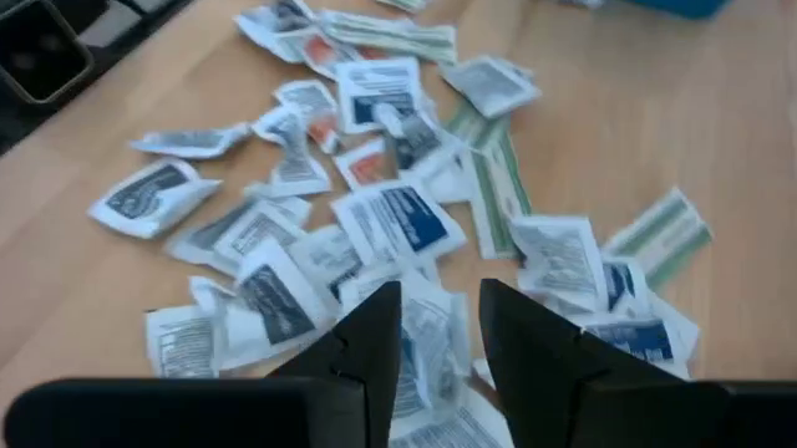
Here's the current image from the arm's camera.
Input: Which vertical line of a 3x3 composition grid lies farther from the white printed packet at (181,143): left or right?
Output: right
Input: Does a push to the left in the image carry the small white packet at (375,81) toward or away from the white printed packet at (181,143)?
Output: toward
